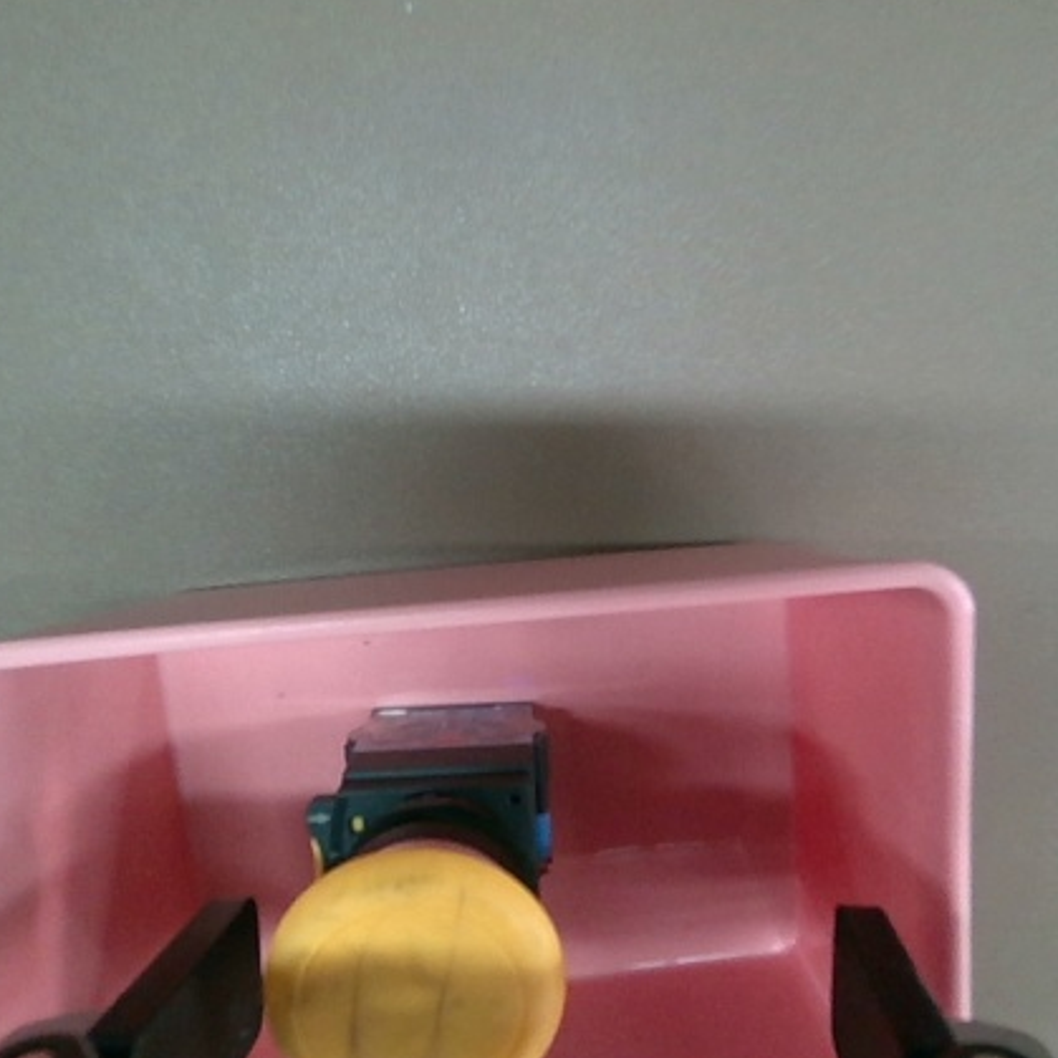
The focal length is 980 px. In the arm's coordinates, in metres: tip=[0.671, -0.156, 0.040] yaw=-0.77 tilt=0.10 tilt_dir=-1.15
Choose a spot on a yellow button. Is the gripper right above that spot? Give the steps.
Yellow button: pixel (417, 988)
Where the gripper would land: (549, 839)
Error right in the picture ≈ -0.017 m
Error up in the picture ≈ 0.017 m, ignoring height (the point only appears below the landing spot because of the viewpoint)
Picture right, in the arm's axes = (cos(yaw), sin(yaw)) = (cos(-0.77), sin(-0.77)) = (0.718, -0.696)
Picture up, in the arm's axes = (-sin(yaw), cos(yaw)) = (0.696, 0.718)
Move = error right · picture right + error up · picture up = -0.017 · (0.718, -0.696) + 0.017 · (0.696, 0.718) = (0.000, 0.024) m
Target = tip + move = (0.671, -0.156) + (0.000, 0.024) = (0.671, -0.132) m
Distance to move = √(0.000² + 0.024²) = 0.024 m
Lined up (within 0.02 m)? 0.024 ≥ 0.02, so no
